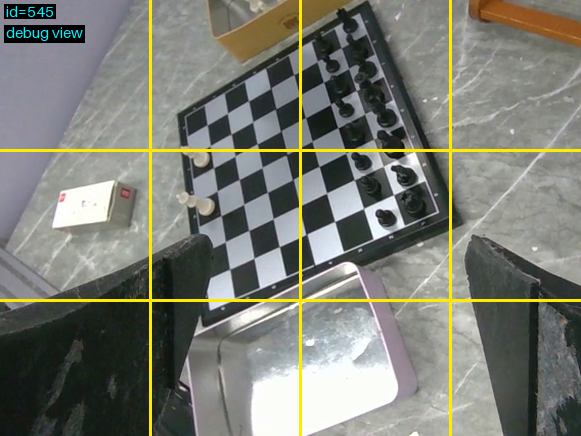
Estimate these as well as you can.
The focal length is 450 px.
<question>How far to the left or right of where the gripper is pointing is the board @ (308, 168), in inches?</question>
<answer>1.7 to the left</answer>
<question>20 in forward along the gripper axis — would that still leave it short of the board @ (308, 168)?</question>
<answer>No.</answer>
